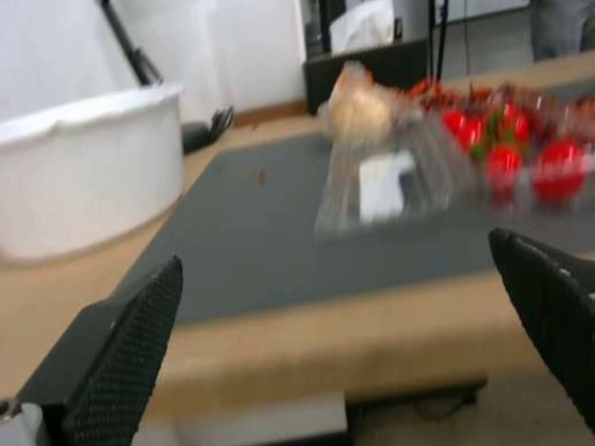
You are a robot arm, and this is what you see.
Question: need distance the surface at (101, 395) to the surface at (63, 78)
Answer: Somewhere around 35.6 inches.

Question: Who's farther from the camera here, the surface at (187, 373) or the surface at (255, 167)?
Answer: The surface at (255, 167) sits farther back.

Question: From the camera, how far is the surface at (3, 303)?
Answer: That's 12.6 inches.

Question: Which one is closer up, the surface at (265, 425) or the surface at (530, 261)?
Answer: The surface at (530, 261) is nearer.

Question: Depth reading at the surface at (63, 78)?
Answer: Roughly 31.6 inches.

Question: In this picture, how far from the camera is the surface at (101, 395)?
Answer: It's 2.9 inches away.

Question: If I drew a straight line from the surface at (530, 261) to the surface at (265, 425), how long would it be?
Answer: Straight line: 40.3 inches.

